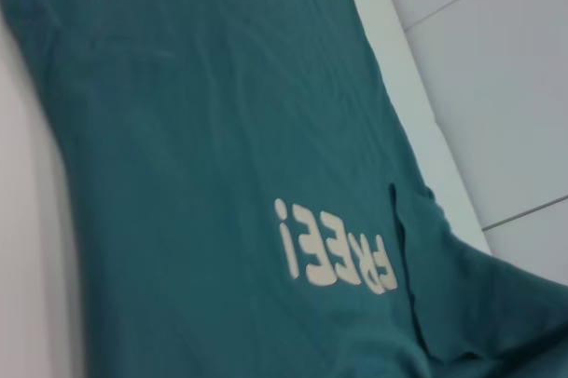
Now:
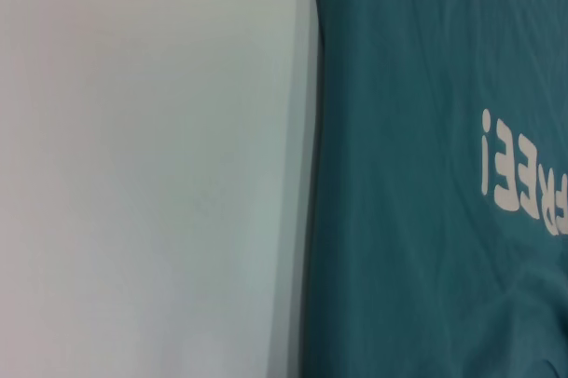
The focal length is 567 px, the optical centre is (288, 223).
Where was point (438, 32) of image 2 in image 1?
[207, 142]
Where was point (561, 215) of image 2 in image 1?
[385, 272]
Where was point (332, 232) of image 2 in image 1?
[115, 370]
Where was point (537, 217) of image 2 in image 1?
[359, 282]
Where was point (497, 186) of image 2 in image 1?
[308, 265]
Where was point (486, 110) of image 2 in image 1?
[278, 199]
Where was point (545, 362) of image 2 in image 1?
out of view
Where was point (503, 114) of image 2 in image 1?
[297, 198]
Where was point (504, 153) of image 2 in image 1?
[308, 233]
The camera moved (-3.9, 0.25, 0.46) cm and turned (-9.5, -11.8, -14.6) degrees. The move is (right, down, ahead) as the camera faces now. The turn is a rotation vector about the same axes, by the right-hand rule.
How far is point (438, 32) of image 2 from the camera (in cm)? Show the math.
In image 1: (207, 142)
Lens distortion: small
Without the rotation = (207, 142) rotated by (9.5, 11.8, 14.6) degrees = (359, 40)
Disparity in x = 359 − 438 = -79 px
Pixels from centre = 359 − 288 = 71 px
Depth = (focal length × move right − pixels from centre × move ahead) ÷ disparity = (567 × (-3.9) − 71 × 0.46) ÷ (-79) = (-2211.3 − 32.66) ÷ (-79) = -2243.96 ÷ (-79) = 28.4 cm
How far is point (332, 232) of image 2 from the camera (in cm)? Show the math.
In image 1: (115, 370)
Lens distortion: small
Without the rotation = (115, 370) rotated by (9.5, 11.8, 14.6) degrees = (221, 239)
Disparity in x = 221 − 332 = -111 px
Pixels from centre = 221 − 288 = -67 px
Depth = (focal length × move right − pixels from centre × move ahead) ÷ disparity = (567 × (-3.9) − (-67) × 0.46) ÷ (-111) = (-2211.3 − (-30.82)) ÷ (-111) = -2180.48 ÷ (-111) = 19.6 cm
